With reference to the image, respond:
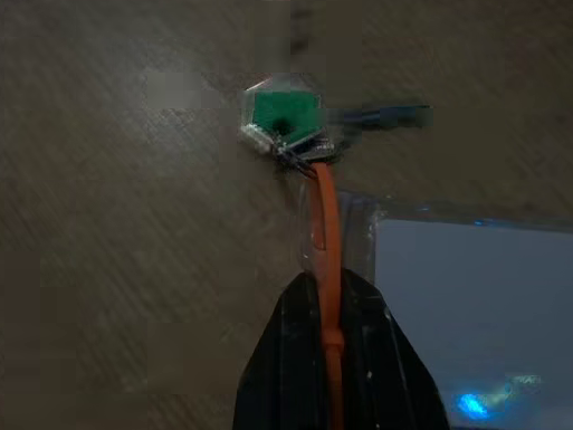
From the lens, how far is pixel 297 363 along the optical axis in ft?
0.241

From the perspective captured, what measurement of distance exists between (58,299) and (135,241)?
0.121 ft

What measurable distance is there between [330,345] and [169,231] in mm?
108

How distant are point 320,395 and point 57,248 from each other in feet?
0.471

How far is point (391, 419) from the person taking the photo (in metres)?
0.065

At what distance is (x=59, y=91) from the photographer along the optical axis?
0.613 feet

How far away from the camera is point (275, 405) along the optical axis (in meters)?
0.067

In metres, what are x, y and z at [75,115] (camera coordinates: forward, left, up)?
(0.185, 0.086, 0.040)

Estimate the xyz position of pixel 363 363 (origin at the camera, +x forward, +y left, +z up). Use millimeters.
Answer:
(72, -13, -24)

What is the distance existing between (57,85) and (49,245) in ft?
0.218

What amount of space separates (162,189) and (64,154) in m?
0.044

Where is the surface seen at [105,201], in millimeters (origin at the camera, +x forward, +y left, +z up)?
(178, 71, 5)

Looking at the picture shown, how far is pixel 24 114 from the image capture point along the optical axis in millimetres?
185

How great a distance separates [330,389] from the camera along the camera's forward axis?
7.7 cm

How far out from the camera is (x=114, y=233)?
0.175 m

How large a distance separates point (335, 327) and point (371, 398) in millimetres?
21

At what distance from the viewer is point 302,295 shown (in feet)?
0.295

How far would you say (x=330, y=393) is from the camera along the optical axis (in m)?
0.076
